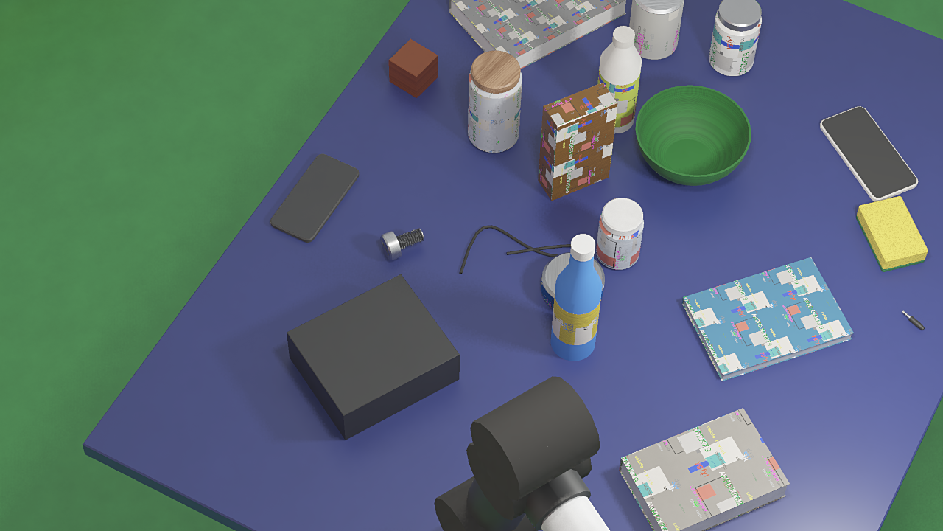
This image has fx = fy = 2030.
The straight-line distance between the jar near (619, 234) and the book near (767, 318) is 0.8 feet.
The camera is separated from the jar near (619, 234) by 8.9 feet.
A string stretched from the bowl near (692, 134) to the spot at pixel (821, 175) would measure 0.6 feet.
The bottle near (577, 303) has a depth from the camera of 8.5 feet.
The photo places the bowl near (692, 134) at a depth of 9.6 feet.
